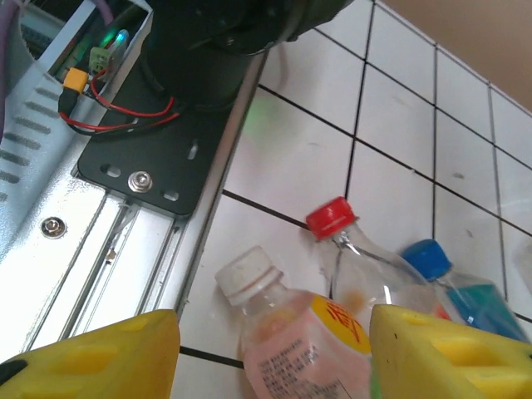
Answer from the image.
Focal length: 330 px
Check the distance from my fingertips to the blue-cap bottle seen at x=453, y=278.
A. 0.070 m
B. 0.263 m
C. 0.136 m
B

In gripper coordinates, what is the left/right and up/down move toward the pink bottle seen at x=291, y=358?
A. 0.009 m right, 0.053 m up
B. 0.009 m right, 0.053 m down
B

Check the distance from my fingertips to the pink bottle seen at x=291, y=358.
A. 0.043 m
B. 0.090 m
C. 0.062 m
C

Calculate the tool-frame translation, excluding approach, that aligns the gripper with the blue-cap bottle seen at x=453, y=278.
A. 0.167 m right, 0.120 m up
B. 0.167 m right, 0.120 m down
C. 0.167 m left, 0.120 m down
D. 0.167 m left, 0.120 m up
B

